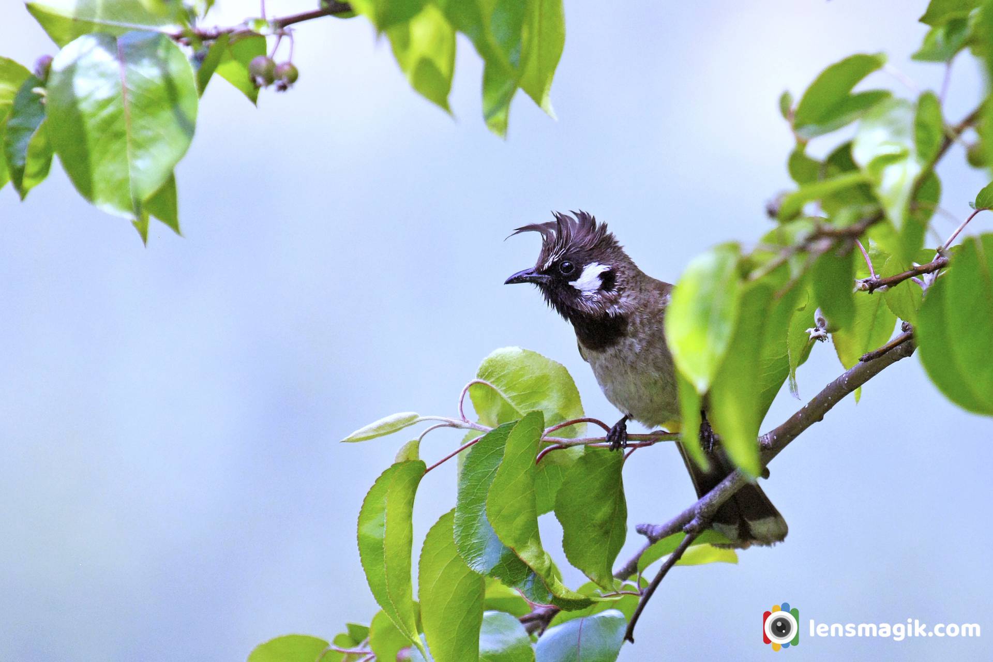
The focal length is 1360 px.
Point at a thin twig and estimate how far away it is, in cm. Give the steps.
Location: (780, 439)
Opposite edges: (634, 562), (911, 342)
Apparent size = √((911 - 634)² + (562 - 342)²) = 354 px
Actual size ≈ 14.3 cm
Depth = focal length × actual size / apparent size = 1360 × 14.3 / 354 = 54.9 cm
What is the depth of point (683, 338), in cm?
34.8
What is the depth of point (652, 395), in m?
0.755
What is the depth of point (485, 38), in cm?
40.5
